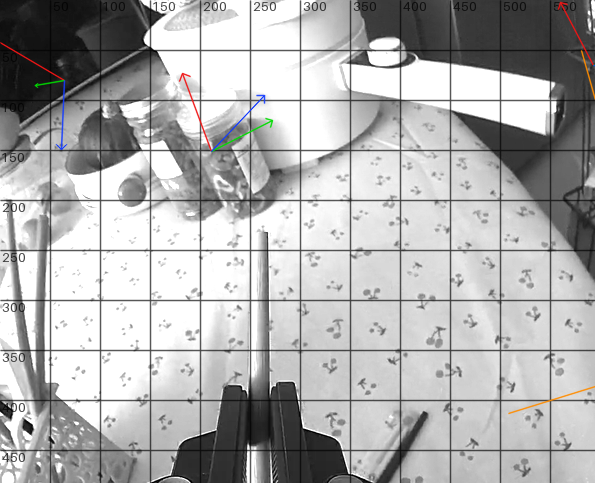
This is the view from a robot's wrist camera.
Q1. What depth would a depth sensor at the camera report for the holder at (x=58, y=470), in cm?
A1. It's about 21.6 cm away.

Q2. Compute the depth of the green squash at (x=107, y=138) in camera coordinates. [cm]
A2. It's about 48.7 cm away.

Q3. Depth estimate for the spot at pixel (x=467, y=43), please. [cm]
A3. Roughly 57.4 cm from the viewpoint.

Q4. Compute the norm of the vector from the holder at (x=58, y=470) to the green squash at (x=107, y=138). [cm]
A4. About 38.1 cm.

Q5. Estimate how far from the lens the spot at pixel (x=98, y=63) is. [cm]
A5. 61.3 cm or so.

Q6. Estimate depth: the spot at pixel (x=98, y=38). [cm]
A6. Somewhere near 59.5 cm.

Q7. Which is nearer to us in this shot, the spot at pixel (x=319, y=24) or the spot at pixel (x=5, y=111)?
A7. Closer: the spot at pixel (x=319, y=24)

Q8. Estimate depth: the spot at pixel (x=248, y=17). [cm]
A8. Somewhere near 36.4 cm.

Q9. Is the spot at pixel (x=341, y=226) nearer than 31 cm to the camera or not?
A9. No.

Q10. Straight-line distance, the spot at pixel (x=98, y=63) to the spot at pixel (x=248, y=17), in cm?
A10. Close to 36.7 cm.

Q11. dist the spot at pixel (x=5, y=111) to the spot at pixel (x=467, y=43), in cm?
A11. My estimate is 61.8 cm.

